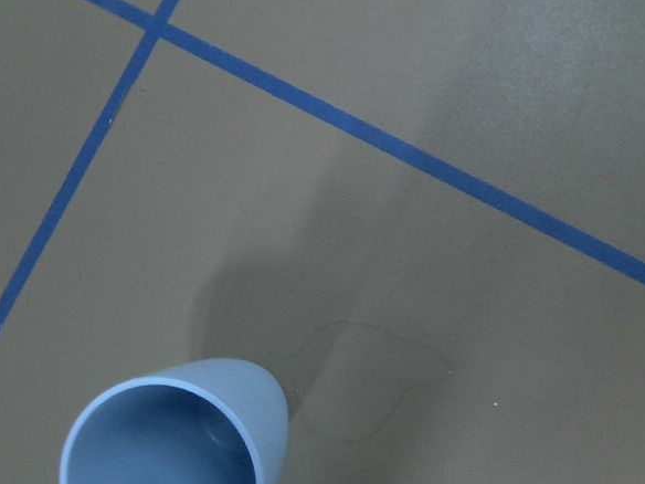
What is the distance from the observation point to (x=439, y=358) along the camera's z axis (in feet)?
0.913

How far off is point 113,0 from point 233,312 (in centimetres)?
20.6

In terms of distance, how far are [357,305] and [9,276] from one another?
0.708 feet

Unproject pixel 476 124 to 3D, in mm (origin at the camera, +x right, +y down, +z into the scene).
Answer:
(85, -65, 281)

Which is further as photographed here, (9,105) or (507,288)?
(9,105)

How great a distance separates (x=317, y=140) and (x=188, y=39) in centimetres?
10.1

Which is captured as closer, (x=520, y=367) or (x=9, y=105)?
(x=520, y=367)

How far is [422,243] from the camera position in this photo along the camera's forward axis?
0.282 m

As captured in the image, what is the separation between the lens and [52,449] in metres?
0.304

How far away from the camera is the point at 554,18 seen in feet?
0.915

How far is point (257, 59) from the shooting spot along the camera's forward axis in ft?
0.981

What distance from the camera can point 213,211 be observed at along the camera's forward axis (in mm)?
298

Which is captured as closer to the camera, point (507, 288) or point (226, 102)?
point (507, 288)

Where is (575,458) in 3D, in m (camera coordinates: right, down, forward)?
(0.133, 0.113, 0.267)

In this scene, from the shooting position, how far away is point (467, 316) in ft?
0.910

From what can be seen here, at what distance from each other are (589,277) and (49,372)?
315 millimetres

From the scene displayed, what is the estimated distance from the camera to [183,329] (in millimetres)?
297

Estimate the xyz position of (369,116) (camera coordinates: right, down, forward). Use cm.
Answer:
(2.7, -7.1, 28.9)

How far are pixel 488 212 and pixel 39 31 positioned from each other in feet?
0.970

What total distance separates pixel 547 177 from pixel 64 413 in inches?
12.22

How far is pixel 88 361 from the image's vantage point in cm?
30.4
